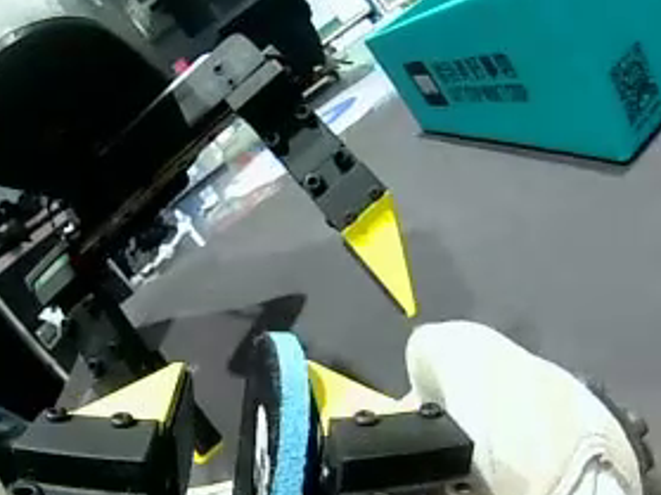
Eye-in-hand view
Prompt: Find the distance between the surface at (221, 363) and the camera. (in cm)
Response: 44.5 centimeters, roughly.

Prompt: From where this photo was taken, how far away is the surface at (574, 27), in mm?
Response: 261 millimeters or so.

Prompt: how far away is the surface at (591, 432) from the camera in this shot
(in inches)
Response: Close to 3.5 inches.

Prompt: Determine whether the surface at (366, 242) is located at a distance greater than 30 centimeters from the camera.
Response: nope

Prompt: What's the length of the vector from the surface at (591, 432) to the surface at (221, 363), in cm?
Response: Around 39.2 centimeters, point to point.

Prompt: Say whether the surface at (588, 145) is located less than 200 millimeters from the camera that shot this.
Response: nope

